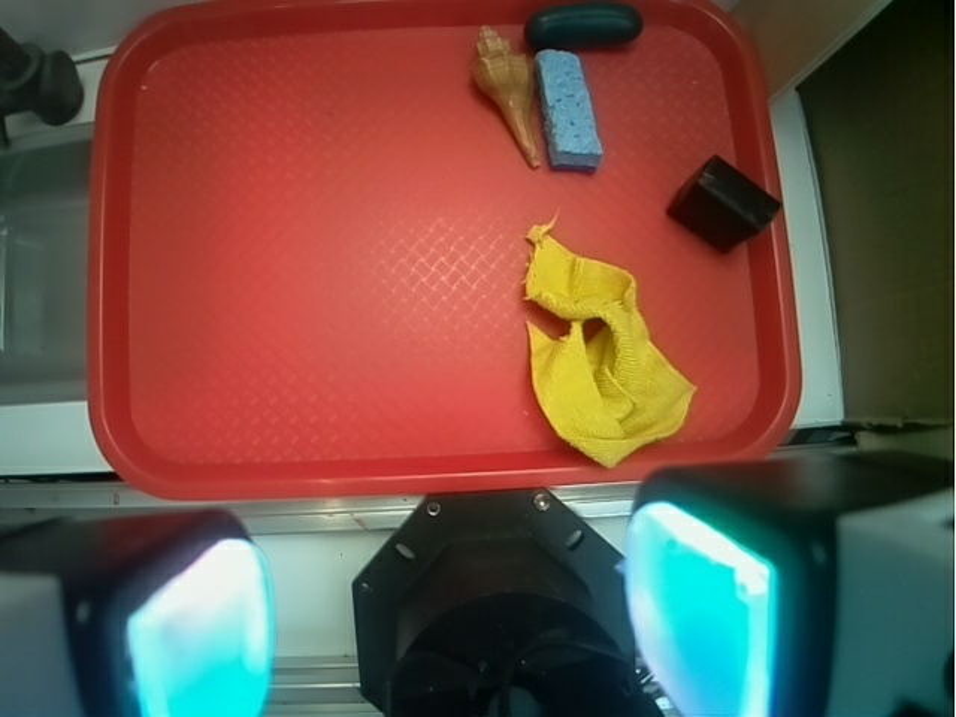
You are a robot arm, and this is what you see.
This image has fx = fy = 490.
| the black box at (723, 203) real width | 0.05 metres. |
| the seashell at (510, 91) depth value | 0.29 metres. |
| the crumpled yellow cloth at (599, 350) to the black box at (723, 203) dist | 0.11 metres. |
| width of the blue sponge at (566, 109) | 0.03 metres. |
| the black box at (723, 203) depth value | 0.26 metres. |
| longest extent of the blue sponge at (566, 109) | 0.07 metres. |
